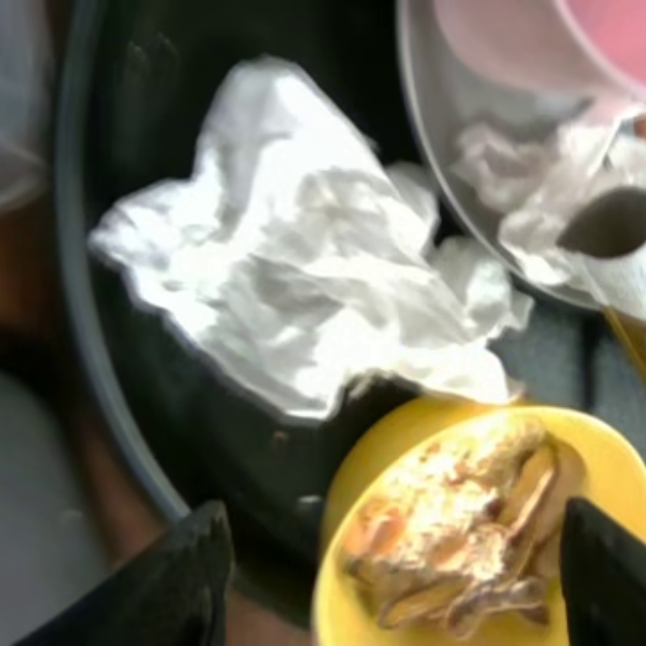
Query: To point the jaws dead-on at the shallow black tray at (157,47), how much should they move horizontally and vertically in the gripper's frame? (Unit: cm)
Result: left 6.6 and up 7.1
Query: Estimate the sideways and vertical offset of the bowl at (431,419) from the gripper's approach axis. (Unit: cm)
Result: right 1.1 and down 3.6
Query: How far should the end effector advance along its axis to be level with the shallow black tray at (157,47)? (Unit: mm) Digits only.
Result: 105
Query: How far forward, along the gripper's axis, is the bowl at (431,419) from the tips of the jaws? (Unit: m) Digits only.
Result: 0.082
